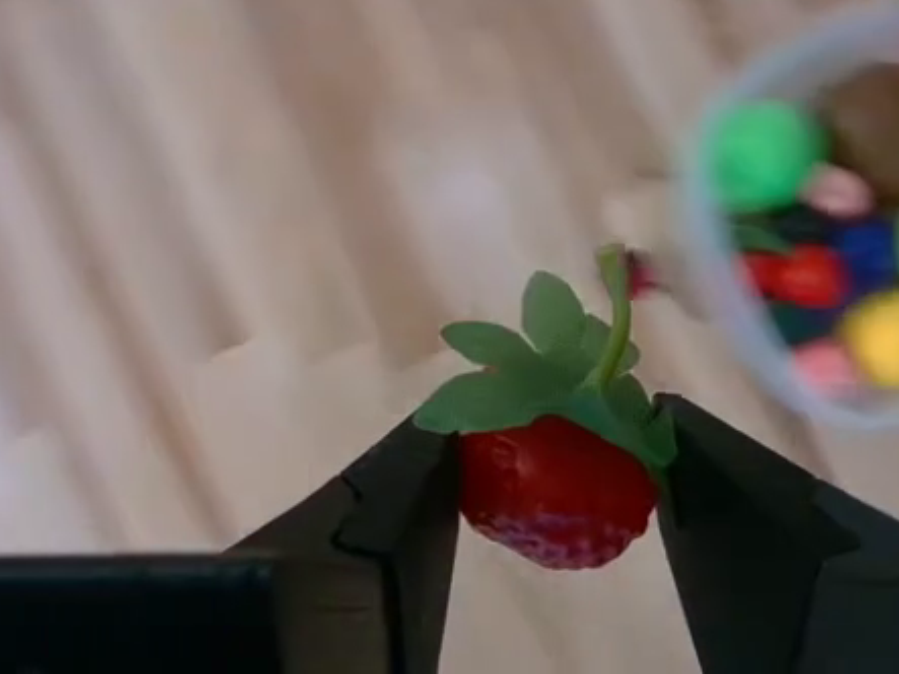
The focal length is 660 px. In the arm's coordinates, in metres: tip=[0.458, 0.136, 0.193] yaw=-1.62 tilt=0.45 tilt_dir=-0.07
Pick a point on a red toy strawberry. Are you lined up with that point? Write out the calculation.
Red toy strawberry: pixel (550, 492)
Going straight down, the gripper lands at: (569, 429)
Error right in the image ≈ -0.005 m
Error up in the image ≈ -0.006 m
Image right, in the arm's axes = (cos(yaw), sin(yaw)) = (cos(-1.62), sin(-1.62)) = (-0.049, -0.999)
Image up, in the arm's axes = (-sin(yaw), cos(yaw)) = (0.999, -0.049)
Move = error right * image right + error up * image up = -0.005 * (-0.049, -0.999) + (-0.006) * (0.999, -0.049) = (-0.006, 0.005) m
New position = tip + move = (0.458, 0.136) + (-0.006, 0.005) = (0.452, 0.141) m
Distance to move = sqrt((-0.006)^2 + 0.005^2) = 0.008 m
Lined up (within 0.02 m)? 0.008 < 0.02, so yes
